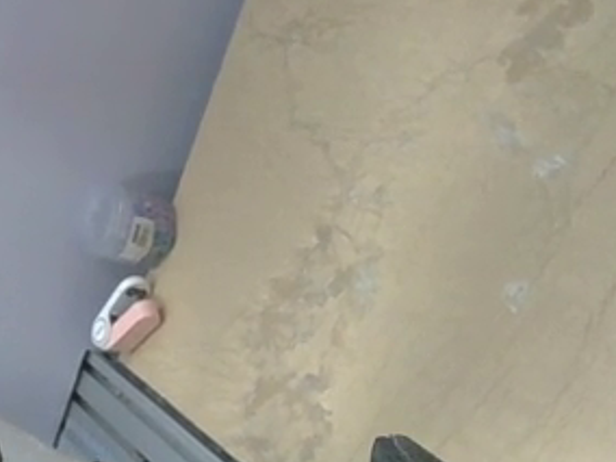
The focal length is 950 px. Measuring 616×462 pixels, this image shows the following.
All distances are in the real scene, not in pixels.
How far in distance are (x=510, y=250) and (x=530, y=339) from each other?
0.05 m

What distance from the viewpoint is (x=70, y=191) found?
748 mm

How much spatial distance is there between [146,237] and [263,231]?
11.4 cm

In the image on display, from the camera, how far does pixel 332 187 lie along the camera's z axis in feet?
2.09

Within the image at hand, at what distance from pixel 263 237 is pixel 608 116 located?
0.848 feet

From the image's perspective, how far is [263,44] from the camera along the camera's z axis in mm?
728

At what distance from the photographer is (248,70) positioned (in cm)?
73.6

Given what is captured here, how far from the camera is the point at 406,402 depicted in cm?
55.0

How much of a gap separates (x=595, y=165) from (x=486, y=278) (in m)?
0.08

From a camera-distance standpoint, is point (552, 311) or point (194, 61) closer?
point (552, 311)

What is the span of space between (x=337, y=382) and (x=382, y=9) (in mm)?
244

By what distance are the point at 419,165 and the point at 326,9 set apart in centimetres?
16.0

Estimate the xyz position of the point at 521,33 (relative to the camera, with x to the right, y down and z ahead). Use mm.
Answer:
(115, -107, 559)

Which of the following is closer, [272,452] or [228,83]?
[272,452]

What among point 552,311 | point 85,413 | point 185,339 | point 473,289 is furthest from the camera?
point 85,413

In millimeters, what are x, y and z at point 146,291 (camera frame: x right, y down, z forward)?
(-132, 49, 754)

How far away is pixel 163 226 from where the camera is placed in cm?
74.9

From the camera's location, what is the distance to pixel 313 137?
66.5cm

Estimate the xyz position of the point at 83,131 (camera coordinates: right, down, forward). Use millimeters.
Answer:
(-178, -77, 740)

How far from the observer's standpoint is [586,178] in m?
0.51

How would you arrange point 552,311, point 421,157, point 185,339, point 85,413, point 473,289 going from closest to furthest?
1. point 552,311
2. point 473,289
3. point 421,157
4. point 185,339
5. point 85,413

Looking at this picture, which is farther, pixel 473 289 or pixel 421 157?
pixel 421 157

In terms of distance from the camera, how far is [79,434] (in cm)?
78.6
